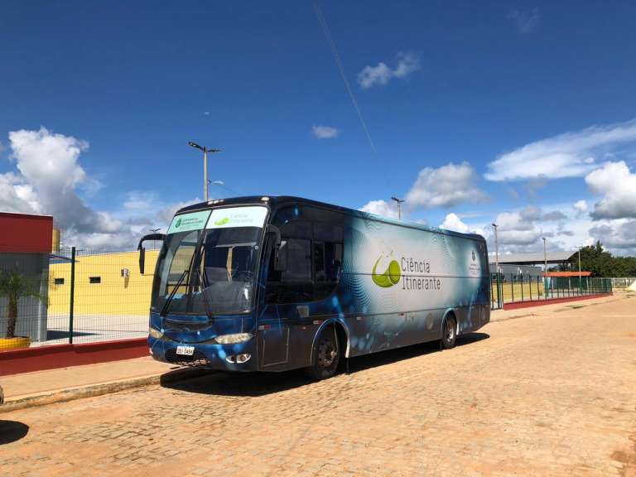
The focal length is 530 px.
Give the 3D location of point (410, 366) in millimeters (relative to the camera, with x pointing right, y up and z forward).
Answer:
(2008, -2782, 11492)

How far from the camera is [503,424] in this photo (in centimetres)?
640

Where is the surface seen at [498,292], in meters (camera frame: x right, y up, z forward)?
(11.74, -3.53, 34.44)

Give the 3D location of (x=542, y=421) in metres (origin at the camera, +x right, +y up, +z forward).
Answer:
(2.80, -2.27, 6.58)

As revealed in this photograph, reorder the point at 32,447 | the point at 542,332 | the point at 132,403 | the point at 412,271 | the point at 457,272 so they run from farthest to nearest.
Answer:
1. the point at 542,332
2. the point at 457,272
3. the point at 412,271
4. the point at 132,403
5. the point at 32,447

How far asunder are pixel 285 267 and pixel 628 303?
45.7 metres

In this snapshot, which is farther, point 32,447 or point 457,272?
point 457,272

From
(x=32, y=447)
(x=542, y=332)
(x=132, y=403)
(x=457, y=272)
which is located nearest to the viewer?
(x=32, y=447)

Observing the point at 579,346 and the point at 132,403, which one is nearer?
the point at 132,403

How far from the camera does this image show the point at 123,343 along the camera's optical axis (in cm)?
1195

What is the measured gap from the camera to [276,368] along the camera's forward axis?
8.41 meters

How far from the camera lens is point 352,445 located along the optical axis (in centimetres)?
555

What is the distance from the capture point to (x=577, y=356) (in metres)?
12.6

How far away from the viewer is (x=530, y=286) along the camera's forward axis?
130 ft

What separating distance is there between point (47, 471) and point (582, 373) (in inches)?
367

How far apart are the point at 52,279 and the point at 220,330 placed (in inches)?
311

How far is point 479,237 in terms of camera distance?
16953 mm

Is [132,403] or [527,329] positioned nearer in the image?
[132,403]

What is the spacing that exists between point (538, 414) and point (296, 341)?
383 centimetres

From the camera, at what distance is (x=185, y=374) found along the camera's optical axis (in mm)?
9992

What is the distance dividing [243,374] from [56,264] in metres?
6.72

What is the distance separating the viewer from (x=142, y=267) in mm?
9727

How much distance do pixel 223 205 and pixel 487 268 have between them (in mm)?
11193
